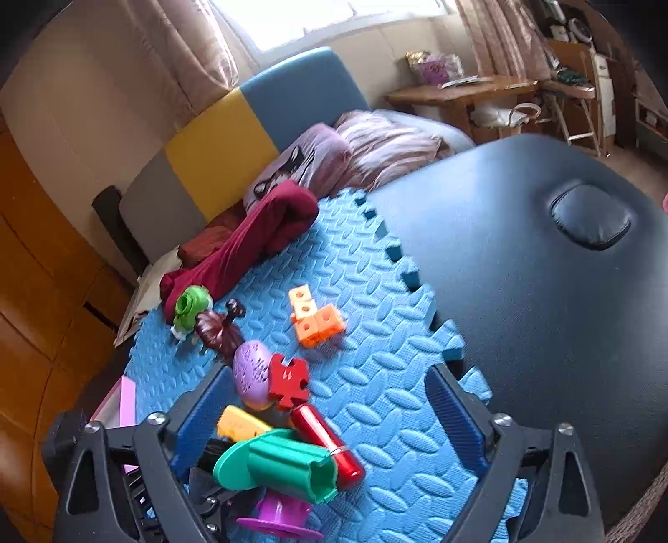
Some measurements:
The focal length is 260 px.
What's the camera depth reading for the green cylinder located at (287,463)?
4.5 inches.
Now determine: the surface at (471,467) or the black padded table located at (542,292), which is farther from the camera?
The black padded table located at (542,292).
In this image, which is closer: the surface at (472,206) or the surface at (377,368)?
The surface at (377,368).
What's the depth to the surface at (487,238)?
8.7 inches.
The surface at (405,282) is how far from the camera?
9.1 inches.
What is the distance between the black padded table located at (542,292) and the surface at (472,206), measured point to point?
5.7 inches.
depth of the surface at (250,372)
8.0 inches.
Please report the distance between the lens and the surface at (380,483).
5.2 inches.
